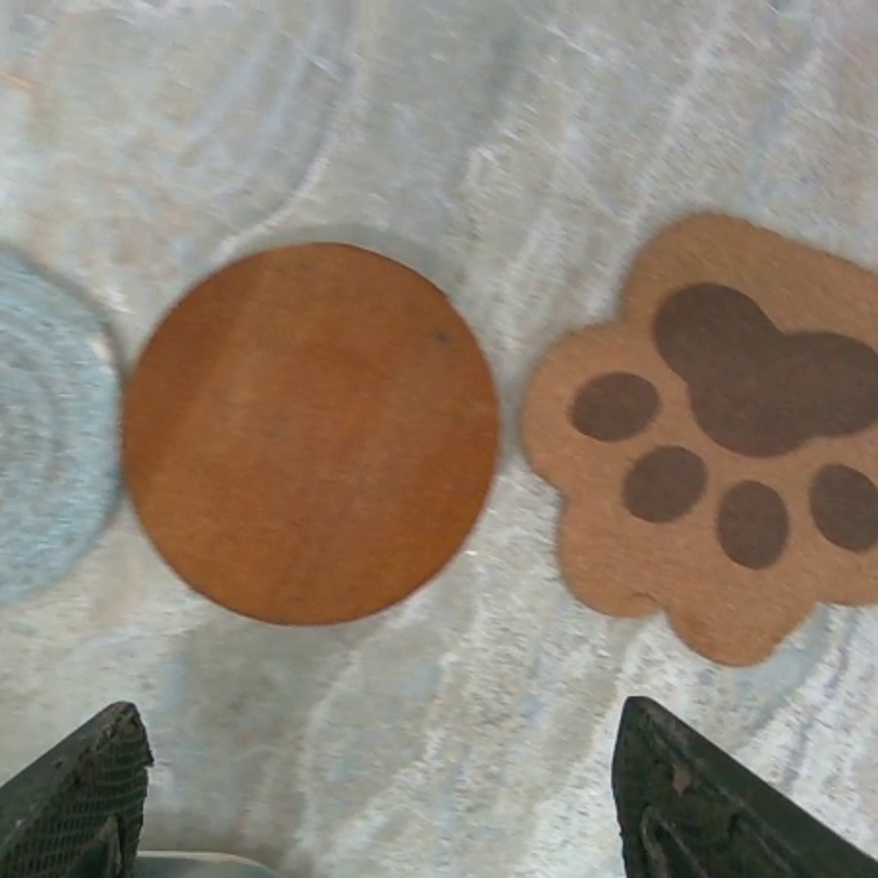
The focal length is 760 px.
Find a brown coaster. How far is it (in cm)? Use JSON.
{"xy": [720, 436], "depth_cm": 21.4}
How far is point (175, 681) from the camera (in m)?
0.223
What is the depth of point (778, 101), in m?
0.225
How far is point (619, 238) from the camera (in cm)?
22.5
